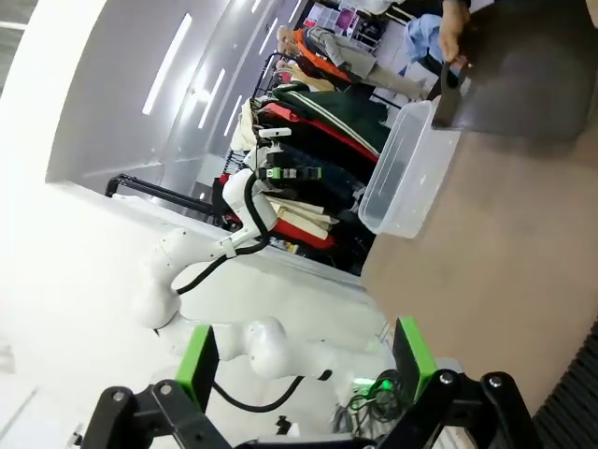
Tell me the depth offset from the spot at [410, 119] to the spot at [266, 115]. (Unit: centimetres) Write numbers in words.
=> One hundred eight centimetres.
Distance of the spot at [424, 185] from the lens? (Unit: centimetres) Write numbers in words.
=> Seventy centimetres.
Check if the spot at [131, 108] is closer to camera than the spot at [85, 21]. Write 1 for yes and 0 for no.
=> 0
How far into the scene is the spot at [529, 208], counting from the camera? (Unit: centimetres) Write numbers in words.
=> Forty-three centimetres.
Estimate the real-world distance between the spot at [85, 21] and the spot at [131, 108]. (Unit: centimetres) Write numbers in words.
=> One hundred seventeen centimetres.
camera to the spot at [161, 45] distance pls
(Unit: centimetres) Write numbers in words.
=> Two hundred fifty-six centimetres.
